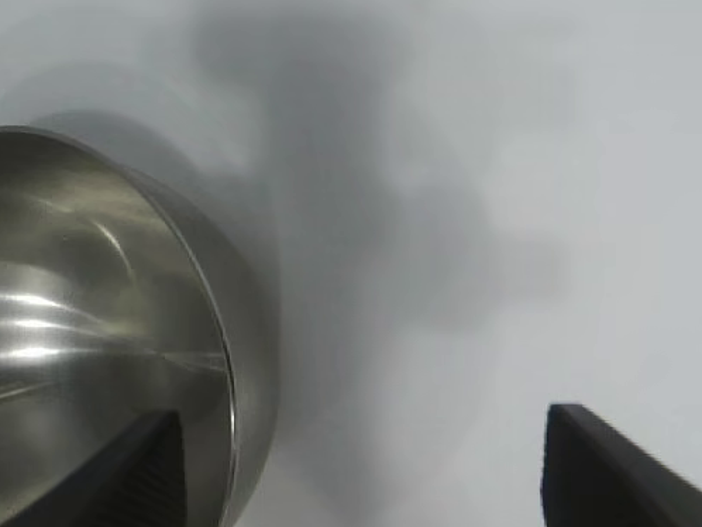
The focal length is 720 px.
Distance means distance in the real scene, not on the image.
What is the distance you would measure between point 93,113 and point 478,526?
8.93 inches

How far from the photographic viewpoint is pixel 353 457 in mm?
274

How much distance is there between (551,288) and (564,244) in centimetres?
1.6

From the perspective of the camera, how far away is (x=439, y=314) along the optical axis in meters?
0.262

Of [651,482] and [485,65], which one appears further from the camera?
[485,65]

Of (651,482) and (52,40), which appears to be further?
(52,40)

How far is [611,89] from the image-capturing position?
242 millimetres

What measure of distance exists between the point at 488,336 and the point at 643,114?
0.293 ft

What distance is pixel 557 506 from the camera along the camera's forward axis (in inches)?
4.48

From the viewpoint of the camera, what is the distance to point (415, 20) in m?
0.262

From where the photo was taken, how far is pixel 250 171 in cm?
28.5

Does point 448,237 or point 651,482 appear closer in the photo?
point 651,482

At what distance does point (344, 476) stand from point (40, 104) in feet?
0.676

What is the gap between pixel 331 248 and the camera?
0.275 meters

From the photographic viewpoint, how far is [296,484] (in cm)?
28.2

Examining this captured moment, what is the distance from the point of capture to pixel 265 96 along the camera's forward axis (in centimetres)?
28.2

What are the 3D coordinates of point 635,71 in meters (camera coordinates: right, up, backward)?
(0.093, 0.063, -0.240)

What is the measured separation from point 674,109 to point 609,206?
36mm

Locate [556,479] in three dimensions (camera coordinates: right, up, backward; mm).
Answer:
(32, -34, -114)

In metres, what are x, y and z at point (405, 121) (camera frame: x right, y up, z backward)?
(0.020, 0.052, -0.264)
